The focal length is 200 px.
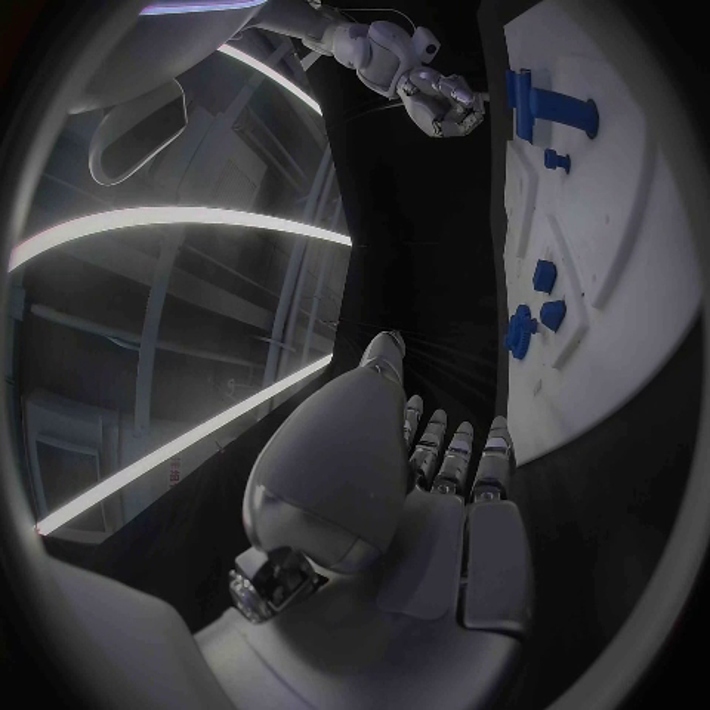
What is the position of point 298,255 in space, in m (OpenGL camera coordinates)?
(-0.693, 0.954, -2.175)

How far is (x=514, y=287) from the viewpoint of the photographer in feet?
0.88

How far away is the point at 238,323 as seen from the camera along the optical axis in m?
2.04

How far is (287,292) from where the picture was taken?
86.20 inches

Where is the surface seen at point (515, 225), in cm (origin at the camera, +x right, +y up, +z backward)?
(23.5, 15.6, -21.7)

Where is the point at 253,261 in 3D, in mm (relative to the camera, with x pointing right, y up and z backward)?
(-1197, 887, -2039)

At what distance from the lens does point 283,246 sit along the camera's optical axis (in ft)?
7.51

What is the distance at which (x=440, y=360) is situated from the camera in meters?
1.15

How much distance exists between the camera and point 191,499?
23.85 inches

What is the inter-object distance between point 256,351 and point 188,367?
0.83 metres

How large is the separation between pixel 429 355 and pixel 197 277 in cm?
215.9

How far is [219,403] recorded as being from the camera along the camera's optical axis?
205.5 cm

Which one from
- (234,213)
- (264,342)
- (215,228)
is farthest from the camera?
(264,342)

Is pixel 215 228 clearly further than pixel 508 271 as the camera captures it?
Yes

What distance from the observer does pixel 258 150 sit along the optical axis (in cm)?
175.2

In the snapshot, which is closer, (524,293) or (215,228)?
(524,293)

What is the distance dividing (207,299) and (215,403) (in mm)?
984

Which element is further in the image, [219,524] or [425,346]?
[425,346]

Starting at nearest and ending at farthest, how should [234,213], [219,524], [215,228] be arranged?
[219,524]
[234,213]
[215,228]

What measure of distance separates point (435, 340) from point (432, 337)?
0.087ft

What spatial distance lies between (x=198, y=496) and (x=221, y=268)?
1.83 m

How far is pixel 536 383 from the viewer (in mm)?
160

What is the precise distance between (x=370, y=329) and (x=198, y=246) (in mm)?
1810
